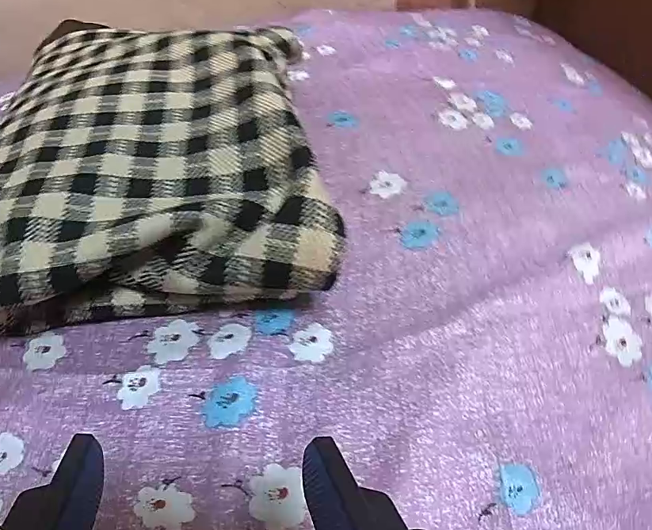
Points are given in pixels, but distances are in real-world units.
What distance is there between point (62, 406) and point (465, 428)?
16.5cm
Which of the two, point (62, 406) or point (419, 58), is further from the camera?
point (419, 58)
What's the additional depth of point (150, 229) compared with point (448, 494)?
3.8cm
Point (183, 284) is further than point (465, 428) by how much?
3.0cm
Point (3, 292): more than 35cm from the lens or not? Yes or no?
no
